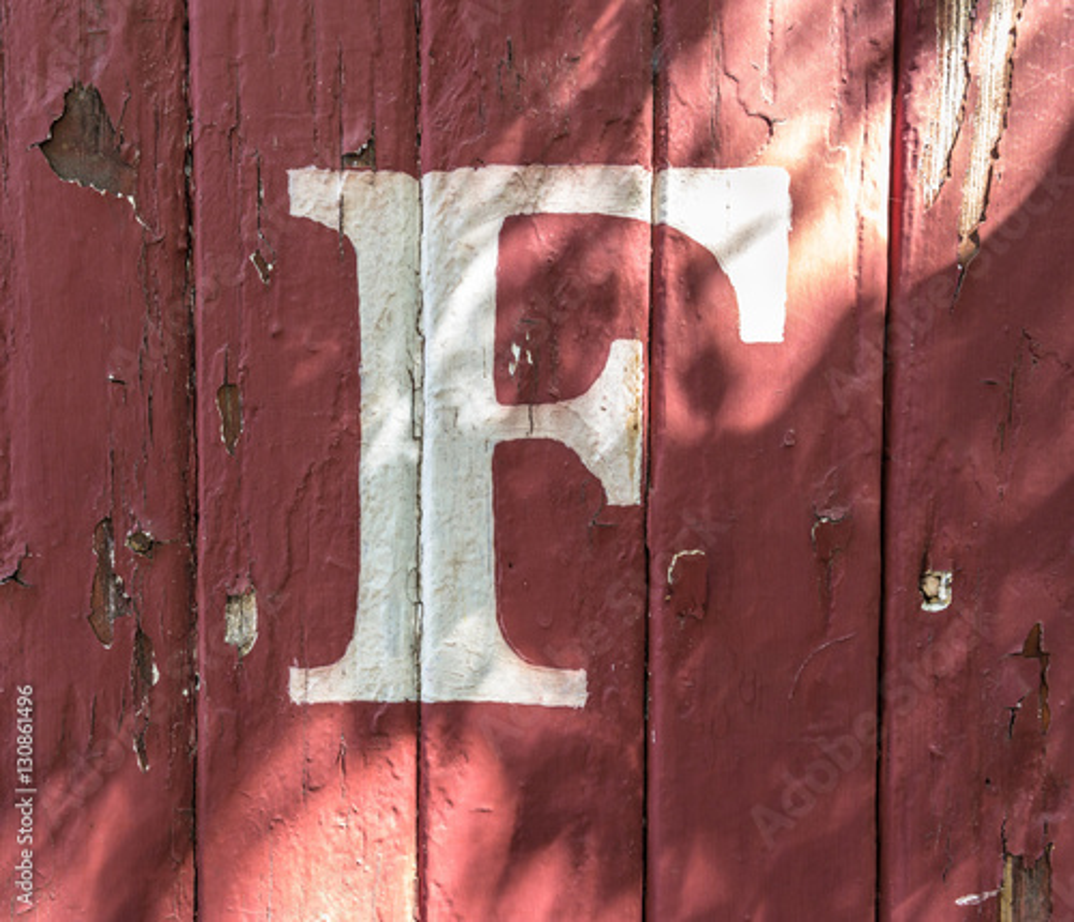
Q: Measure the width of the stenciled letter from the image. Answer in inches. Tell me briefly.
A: Approximately 6.7 inches.
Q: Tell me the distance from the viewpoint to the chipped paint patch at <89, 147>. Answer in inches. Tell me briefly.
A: Estimated at 19.1 inches.
